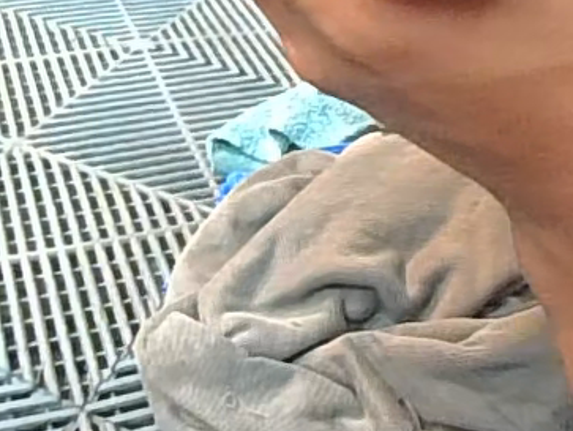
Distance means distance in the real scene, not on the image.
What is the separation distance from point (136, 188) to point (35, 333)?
157 millimetres

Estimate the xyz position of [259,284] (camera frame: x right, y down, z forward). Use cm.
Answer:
(-1.6, 4.1, 52.7)

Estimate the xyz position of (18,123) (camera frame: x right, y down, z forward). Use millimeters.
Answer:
(-228, -77, 729)

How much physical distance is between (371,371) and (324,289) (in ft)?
0.198

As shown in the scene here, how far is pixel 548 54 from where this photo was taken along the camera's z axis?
15.8 cm

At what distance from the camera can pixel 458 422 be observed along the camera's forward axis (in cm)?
49.0

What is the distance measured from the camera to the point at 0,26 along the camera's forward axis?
2.813ft

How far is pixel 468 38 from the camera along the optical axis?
0.156 metres

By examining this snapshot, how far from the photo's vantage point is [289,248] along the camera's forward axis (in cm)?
53.9

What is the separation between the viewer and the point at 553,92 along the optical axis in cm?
16.4

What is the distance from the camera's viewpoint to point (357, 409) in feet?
1.622

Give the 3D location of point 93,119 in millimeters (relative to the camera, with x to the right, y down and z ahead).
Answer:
(-166, -83, 743)

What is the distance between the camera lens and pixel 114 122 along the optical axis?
29.15 inches

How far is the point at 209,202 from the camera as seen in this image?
66.0 cm
